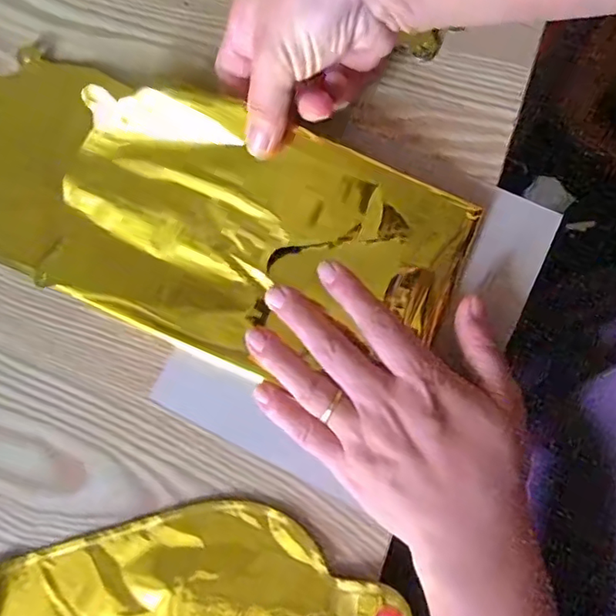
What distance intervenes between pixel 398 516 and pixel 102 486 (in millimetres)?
158

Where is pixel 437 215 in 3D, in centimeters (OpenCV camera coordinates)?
(7.2, -5.2, 29.2)

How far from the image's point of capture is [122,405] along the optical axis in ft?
1.02

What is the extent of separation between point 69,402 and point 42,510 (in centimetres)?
5.6

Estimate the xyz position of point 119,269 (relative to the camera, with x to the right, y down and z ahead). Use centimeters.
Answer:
(-10.5, -2.3, 31.3)

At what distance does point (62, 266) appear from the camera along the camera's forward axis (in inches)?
12.49

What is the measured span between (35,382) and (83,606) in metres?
0.12

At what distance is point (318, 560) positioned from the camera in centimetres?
28.3

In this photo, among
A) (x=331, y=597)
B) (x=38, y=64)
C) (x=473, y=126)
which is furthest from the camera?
(x=38, y=64)

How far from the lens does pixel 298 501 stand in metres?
0.29

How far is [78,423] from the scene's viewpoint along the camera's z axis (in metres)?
0.32

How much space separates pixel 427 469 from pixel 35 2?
37.1cm

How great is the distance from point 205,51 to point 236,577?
11.84 inches

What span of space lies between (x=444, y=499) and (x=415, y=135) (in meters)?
0.20

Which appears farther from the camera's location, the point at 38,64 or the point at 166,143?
the point at 38,64

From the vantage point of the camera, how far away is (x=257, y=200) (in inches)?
11.67

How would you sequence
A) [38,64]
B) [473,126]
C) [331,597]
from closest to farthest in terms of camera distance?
[331,597] < [473,126] < [38,64]

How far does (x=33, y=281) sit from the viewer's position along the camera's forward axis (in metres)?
0.32

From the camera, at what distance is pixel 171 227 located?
12.19 inches

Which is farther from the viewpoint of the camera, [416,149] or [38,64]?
[38,64]

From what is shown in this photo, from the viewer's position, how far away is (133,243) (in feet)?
1.03

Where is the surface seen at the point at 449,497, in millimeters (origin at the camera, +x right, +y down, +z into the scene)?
(64, 85, 247)

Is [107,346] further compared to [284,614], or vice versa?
[107,346]
